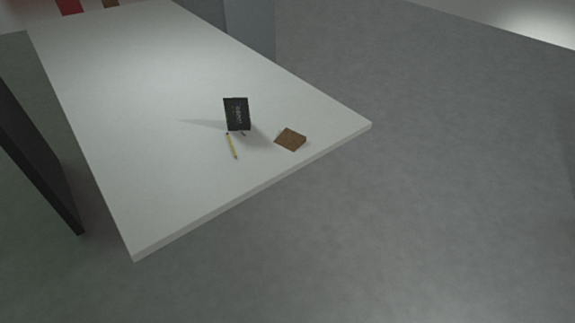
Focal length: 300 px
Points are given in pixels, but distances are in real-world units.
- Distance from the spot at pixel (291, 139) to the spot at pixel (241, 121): 183 millimeters
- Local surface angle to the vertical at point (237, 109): 0 deg
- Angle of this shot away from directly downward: 46 deg
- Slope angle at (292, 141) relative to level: 15 deg
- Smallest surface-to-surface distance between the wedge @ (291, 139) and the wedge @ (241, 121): 101 millimeters
